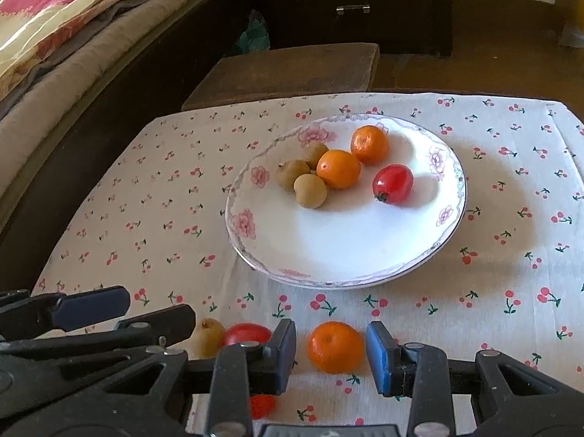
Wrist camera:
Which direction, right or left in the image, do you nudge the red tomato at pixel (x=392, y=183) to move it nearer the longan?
Left.
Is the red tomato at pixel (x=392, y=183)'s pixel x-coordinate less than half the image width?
No.
